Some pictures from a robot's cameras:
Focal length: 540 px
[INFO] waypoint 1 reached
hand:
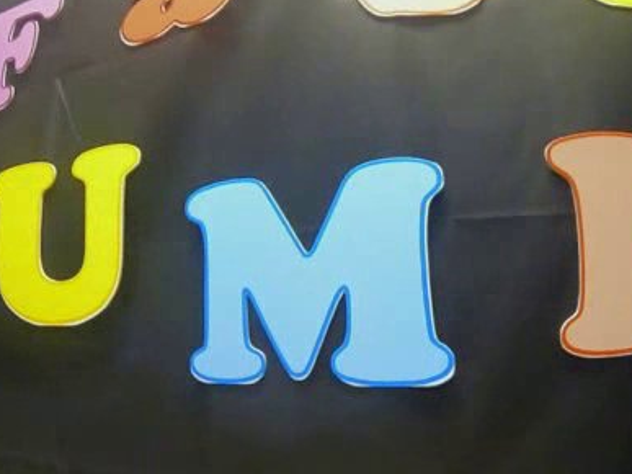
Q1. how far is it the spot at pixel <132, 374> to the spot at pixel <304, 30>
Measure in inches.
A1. 24.8 in

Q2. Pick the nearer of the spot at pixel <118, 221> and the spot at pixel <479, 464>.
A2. the spot at pixel <479, 464>

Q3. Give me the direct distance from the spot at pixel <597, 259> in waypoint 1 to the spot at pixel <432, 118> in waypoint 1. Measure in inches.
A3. 11.3 in

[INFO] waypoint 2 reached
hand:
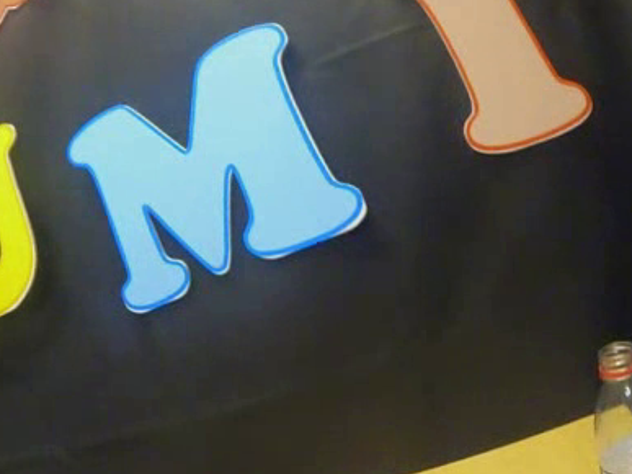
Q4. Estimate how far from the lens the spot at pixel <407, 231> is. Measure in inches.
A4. 23.0 in

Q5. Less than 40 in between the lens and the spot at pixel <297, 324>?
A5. yes

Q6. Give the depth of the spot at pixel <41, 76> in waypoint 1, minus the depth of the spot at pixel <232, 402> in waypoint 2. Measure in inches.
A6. 7.8 in

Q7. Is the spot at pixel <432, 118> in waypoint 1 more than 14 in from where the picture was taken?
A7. yes

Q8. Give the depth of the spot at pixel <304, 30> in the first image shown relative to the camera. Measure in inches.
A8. 28.9 in

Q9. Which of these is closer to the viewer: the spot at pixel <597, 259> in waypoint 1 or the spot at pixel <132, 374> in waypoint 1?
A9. the spot at pixel <597, 259> in waypoint 1

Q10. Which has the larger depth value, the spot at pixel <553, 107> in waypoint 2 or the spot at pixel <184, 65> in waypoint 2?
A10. the spot at pixel <184, 65> in waypoint 2

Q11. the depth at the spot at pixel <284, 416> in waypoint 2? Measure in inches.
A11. 25.0 in

